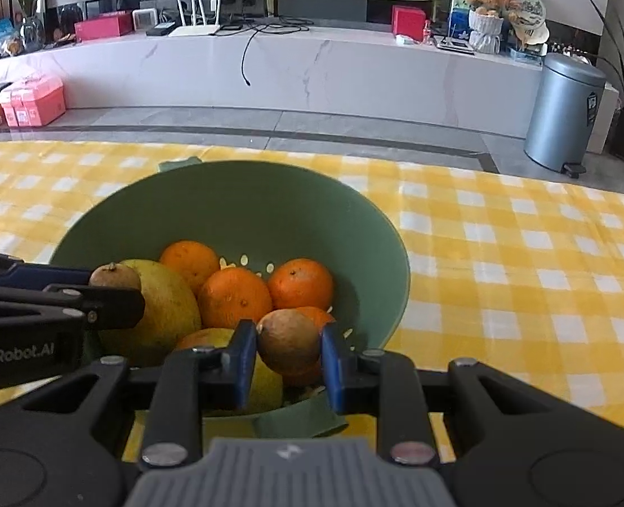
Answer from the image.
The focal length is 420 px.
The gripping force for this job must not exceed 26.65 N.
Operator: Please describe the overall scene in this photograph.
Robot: A black gripper with blue tips holds a round brown object over a green colander bowl containing orange and yellowish-green fruit, while part of a second robotic arm is visible at the left. The bowl rests on a yellow and white checked tablecloth. Behind it are a grey tiled floor, a long white marble-look bench with various items on it, and a grey-blue pedal bin.
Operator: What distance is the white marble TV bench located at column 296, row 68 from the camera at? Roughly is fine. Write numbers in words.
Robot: one hundred forty-eight centimetres
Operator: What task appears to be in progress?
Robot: Moving round items at a fruit bowl
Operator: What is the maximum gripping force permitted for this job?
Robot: 26.65 N
